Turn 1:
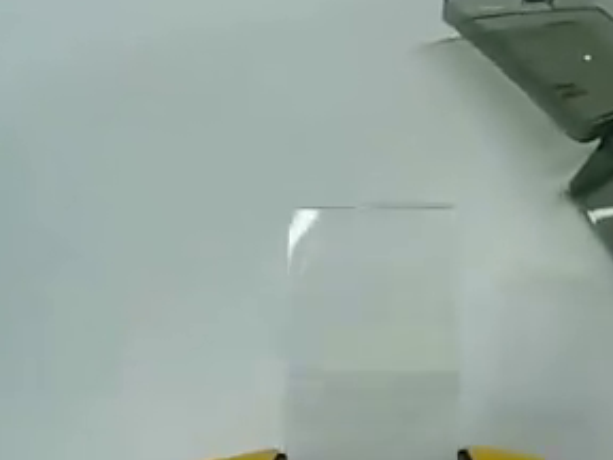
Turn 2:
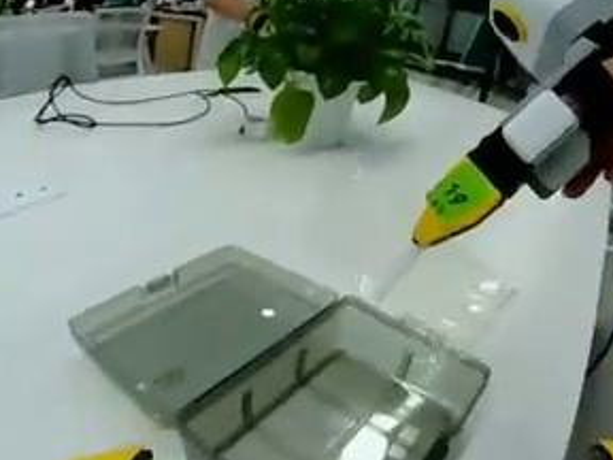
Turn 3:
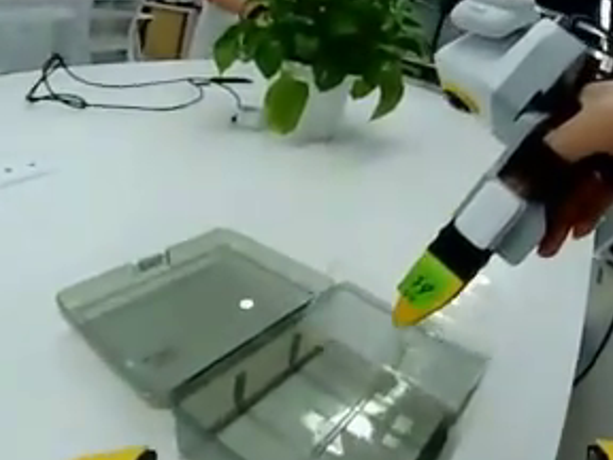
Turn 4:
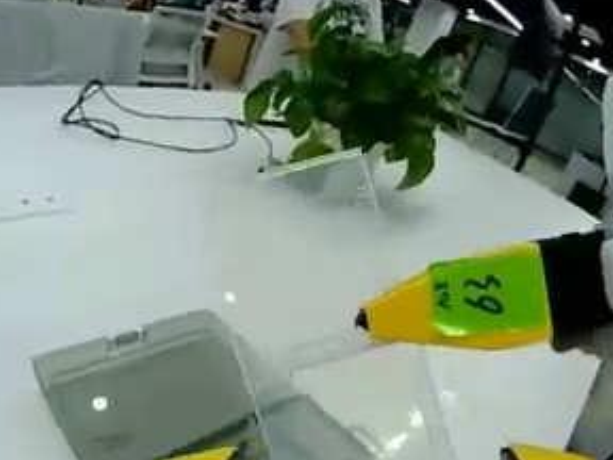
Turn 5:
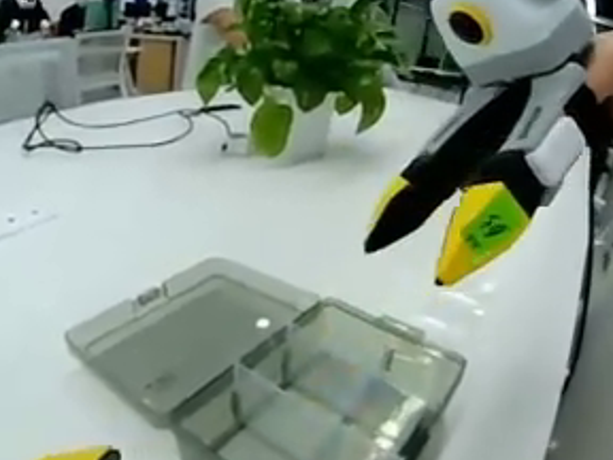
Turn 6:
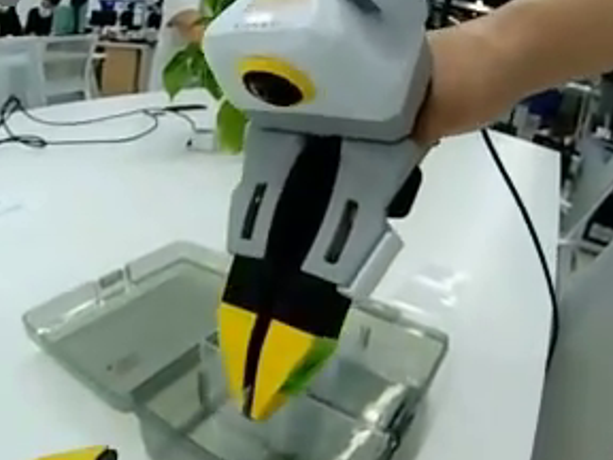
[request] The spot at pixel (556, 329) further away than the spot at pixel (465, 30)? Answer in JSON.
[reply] {"estimate": true}
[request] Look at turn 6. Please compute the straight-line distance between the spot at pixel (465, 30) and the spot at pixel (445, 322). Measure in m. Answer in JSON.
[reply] {"estimate_m": 0.255}
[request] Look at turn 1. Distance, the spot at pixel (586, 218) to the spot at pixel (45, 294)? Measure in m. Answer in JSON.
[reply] {"estimate_m": 0.250}
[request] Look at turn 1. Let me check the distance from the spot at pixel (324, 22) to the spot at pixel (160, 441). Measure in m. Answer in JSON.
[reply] {"estimate_m": 0.235}
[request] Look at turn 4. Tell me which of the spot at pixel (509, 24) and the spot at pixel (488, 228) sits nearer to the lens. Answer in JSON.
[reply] {"estimate": "spot at pixel (488, 228)"}
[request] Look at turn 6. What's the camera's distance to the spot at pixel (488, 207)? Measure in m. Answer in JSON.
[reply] {"estimate_m": 0.699}
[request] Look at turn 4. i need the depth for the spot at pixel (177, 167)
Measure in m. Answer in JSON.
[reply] {"estimate_m": 0.703}
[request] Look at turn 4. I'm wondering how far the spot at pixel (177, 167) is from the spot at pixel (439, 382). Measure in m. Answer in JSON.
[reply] {"estimate_m": 0.513}
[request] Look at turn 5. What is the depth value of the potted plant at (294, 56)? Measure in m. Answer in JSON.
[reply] {"estimate_m": 0.669}
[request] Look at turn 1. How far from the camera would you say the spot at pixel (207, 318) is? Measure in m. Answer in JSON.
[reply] {"estimate_m": 0.164}
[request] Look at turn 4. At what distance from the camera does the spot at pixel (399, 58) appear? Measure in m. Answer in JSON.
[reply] {"estimate_m": 0.640}
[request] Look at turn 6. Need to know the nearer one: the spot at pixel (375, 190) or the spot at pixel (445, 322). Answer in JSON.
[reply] {"estimate": "spot at pixel (375, 190)"}
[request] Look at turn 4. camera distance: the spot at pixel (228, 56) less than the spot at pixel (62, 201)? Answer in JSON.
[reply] {"estimate": false}
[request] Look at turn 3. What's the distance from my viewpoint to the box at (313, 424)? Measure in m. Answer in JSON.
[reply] {"estimate_m": 0.249}
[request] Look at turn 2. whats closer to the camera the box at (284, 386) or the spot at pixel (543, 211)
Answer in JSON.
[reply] {"estimate": "box at (284, 386)"}
